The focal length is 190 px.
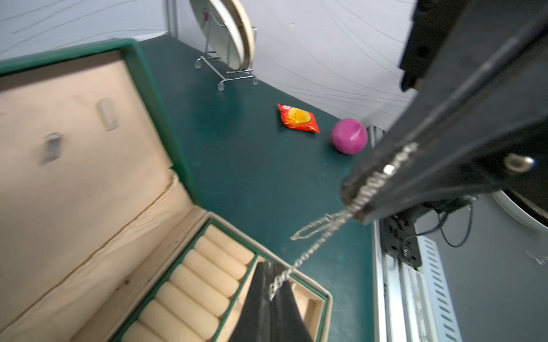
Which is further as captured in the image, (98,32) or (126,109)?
(98,32)

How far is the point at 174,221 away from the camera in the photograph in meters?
0.20

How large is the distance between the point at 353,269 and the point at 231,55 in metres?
0.51

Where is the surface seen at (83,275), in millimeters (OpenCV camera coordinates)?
(-139, 76, 141)

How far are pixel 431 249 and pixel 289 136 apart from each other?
1.149 feet

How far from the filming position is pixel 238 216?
0.975ft

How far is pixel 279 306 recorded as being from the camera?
67 millimetres

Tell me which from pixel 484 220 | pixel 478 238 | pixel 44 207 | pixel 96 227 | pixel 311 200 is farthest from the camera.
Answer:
pixel 484 220

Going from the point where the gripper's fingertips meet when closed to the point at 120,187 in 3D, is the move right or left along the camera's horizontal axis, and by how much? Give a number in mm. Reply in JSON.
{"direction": "left", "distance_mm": 123}

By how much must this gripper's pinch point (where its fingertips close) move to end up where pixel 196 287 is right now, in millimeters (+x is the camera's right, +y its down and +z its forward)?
(-71, 58, 87)

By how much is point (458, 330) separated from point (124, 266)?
0.44 metres

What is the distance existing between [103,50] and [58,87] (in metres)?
0.03

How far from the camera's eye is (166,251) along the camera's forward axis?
7.64 inches

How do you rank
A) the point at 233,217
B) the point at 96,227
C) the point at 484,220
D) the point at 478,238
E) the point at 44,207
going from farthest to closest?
the point at 484,220 > the point at 478,238 > the point at 233,217 > the point at 96,227 > the point at 44,207

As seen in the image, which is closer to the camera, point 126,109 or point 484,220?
point 126,109

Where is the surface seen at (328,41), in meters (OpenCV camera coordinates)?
(0.161, -0.327, 0.537)

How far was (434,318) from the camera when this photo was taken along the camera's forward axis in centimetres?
27.9

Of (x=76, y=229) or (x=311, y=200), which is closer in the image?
(x=76, y=229)

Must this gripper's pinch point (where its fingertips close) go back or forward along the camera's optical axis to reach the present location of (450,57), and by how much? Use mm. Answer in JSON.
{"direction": "back", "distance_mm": 40}

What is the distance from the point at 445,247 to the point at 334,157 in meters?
0.27

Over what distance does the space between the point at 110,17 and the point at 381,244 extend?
79.6 cm

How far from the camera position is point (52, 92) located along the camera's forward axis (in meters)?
0.11

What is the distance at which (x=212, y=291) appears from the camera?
184mm

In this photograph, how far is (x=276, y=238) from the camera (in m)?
0.29

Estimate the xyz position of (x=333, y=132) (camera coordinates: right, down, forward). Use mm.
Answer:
(148, -77, 459)

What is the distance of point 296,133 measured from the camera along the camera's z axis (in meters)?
0.48

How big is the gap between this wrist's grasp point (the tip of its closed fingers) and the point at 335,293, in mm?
225
